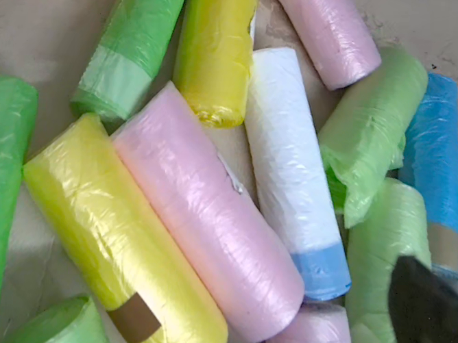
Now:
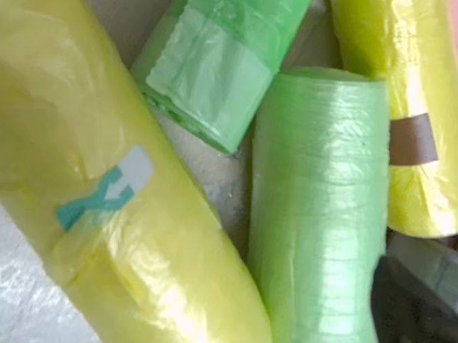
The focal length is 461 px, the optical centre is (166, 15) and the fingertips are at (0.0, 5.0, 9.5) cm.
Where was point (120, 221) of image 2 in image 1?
out of view
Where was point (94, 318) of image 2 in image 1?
out of view
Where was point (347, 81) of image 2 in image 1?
[52, 338]
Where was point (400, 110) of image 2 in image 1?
[121, 295]
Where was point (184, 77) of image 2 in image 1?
out of view
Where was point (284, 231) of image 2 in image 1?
out of view
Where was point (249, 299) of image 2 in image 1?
out of view
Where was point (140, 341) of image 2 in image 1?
out of view
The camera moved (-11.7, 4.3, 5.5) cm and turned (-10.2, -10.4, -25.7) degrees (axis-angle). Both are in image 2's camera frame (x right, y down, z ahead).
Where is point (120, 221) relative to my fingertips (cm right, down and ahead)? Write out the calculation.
In image 1: out of view, so can't triangulate
Estimated depth ~ 12.6 cm
Right of the camera ~ -1.3 cm
Down from the camera ~ 5.3 cm
Offset = (right, down, depth) - fingertips = (-1.3, 5.3, 12.6) - (0.0, 5.0, 9.5) = (-1.3, 0.3, 3.1) cm
Would closing now pinch that exact spot? no
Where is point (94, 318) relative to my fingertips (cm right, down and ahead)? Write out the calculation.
In image 1: out of view, so can't triangulate
Estimated depth ~ 13.1 cm
Right of the camera ~ -2.0 cm
Down from the camera ~ 8.1 cm
Offset = (right, down, depth) - fingertips = (-2.0, 8.1, 13.1) - (0.0, 5.0, 9.5) = (-2.0, 3.1, 3.6) cm
Would closing now pinch that exact spot? no
